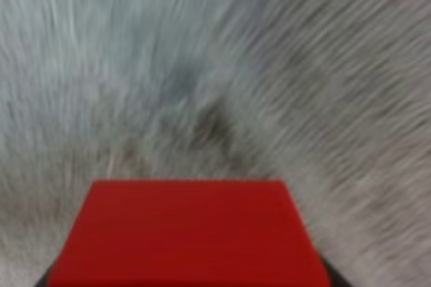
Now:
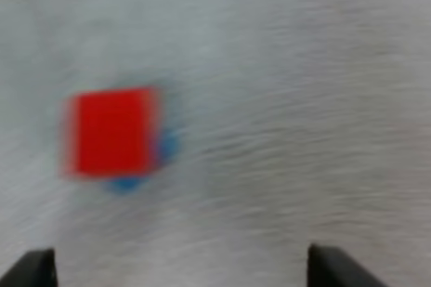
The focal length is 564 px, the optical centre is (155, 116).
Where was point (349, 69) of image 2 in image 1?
out of view
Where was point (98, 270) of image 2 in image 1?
out of view
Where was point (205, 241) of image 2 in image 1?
out of view
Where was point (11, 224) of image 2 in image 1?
out of view
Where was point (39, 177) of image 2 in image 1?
out of view
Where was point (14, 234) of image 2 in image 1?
out of view
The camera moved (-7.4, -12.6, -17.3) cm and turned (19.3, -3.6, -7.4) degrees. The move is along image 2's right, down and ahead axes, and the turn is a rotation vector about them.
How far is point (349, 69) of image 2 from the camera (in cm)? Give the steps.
Match in image 1: out of view, so can't triangulate
Estimated depth ~ 33.0 cm
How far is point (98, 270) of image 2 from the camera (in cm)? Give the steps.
Match in image 1: out of view, so can't triangulate
Estimated depth ~ 33.6 cm
